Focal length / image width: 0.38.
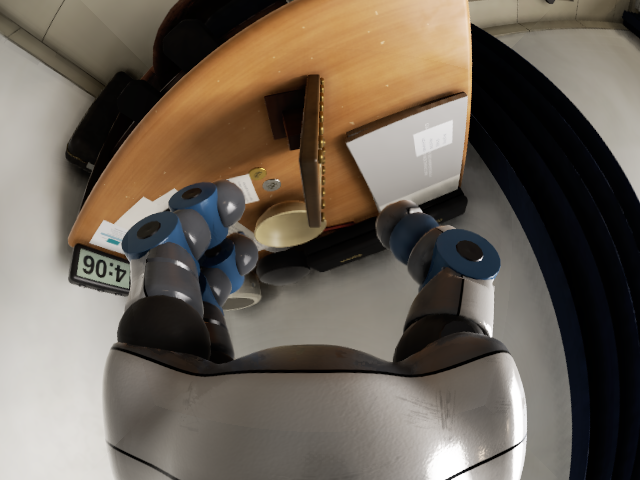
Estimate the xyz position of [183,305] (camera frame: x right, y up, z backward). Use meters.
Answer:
(-0.033, -0.016, -0.051)

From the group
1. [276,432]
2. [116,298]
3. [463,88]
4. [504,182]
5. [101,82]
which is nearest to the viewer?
[276,432]

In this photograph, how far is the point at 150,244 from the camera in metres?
0.06

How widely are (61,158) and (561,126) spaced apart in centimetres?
104.1

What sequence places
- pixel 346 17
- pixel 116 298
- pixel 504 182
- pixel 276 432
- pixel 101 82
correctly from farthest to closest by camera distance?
1. pixel 101 82
2. pixel 116 298
3. pixel 504 182
4. pixel 346 17
5. pixel 276 432

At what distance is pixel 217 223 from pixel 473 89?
51.6 centimetres

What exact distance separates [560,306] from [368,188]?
0.34 m

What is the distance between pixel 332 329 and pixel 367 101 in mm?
412

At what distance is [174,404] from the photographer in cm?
3.0

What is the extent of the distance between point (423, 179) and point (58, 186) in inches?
28.38

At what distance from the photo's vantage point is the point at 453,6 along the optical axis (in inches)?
4.25

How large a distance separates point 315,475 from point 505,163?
0.41m

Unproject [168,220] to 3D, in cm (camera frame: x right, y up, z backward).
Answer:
(-5.1, 0.7, -7.2)

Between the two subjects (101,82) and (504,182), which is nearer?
(504,182)

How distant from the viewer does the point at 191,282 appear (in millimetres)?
60

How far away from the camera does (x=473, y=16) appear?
466 millimetres

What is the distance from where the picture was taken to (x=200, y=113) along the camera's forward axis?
6.60 inches

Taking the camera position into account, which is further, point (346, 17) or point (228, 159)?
point (228, 159)

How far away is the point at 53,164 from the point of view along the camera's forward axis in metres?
0.29

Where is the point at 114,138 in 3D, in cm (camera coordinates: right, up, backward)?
(-44.7, 22.1, -36.6)

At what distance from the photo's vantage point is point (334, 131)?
22.6 cm

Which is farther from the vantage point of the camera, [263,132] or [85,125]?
[85,125]

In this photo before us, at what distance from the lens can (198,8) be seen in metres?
0.26
